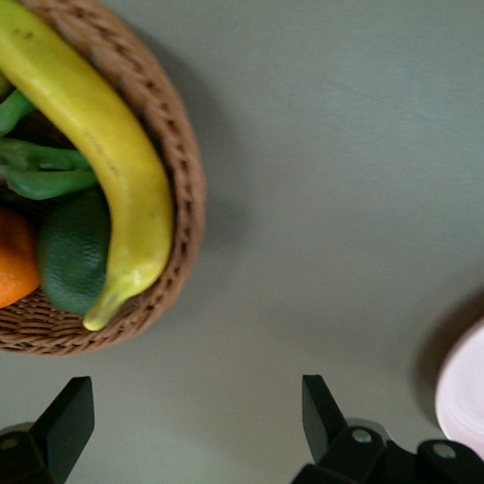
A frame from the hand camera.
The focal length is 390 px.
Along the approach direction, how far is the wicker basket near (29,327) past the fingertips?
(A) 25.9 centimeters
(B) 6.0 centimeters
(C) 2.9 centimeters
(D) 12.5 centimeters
(D)
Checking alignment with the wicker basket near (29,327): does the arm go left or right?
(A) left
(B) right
(A)
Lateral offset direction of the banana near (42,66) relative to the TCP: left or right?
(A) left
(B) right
(A)
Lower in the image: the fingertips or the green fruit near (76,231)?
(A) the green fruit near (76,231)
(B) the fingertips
(B)
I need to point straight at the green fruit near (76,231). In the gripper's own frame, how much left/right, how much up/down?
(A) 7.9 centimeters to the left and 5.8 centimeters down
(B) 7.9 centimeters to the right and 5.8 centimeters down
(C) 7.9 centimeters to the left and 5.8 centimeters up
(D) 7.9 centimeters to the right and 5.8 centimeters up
(C)
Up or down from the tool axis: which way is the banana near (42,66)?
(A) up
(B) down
(A)
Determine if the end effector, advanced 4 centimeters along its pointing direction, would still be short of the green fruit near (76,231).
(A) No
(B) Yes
(B)
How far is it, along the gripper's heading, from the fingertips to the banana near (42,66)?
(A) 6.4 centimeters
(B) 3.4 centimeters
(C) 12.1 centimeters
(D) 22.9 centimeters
(A)
